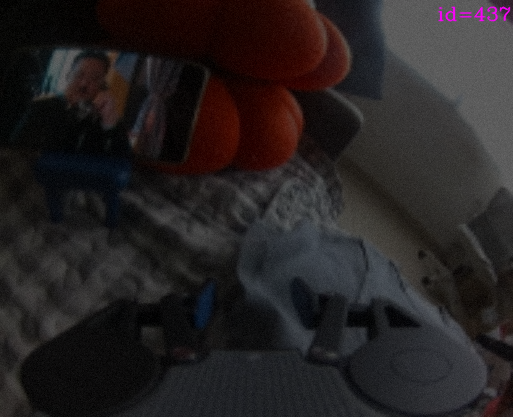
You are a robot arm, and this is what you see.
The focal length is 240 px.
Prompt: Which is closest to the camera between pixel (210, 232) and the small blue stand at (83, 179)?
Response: the small blue stand at (83, 179)

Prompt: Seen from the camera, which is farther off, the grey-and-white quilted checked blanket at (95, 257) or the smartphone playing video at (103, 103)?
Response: I'd go with the grey-and-white quilted checked blanket.

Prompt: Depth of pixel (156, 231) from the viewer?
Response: I'd estimate 17.9 cm.

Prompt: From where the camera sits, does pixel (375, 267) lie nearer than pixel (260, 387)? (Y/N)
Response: N

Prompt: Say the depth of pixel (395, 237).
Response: About 148.6 cm from the camera.

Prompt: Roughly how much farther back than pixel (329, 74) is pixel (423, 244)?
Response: 151.0 cm, approximately.

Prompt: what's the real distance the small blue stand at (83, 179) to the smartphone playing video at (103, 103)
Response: ~5.4 cm

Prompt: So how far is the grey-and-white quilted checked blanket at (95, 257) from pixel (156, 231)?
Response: It comes to 5.3 cm.

